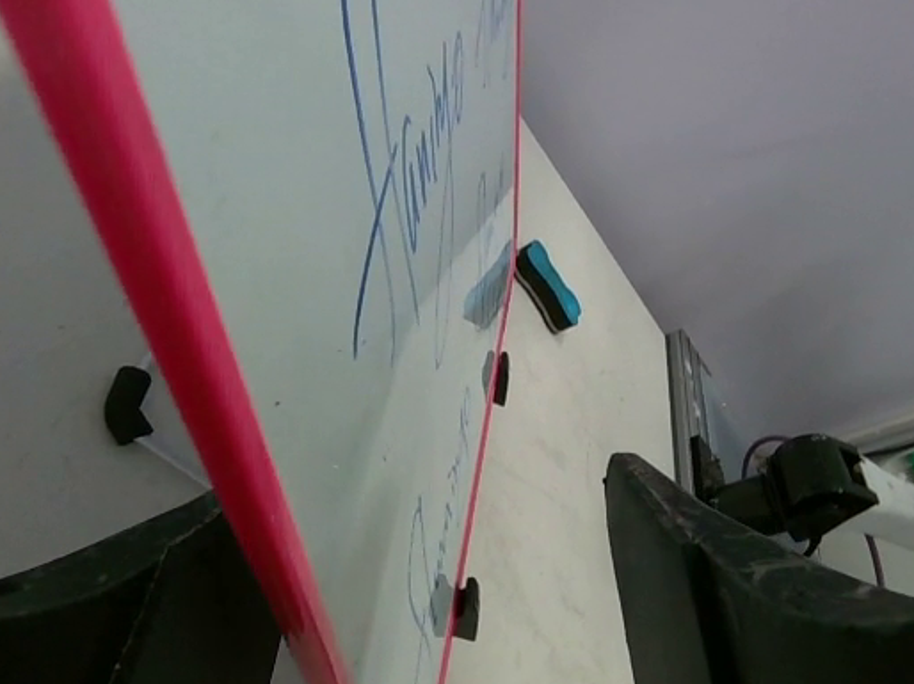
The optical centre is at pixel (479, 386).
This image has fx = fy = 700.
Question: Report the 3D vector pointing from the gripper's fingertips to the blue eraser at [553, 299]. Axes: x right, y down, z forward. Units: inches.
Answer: (2.5, -3.4, 15.7)

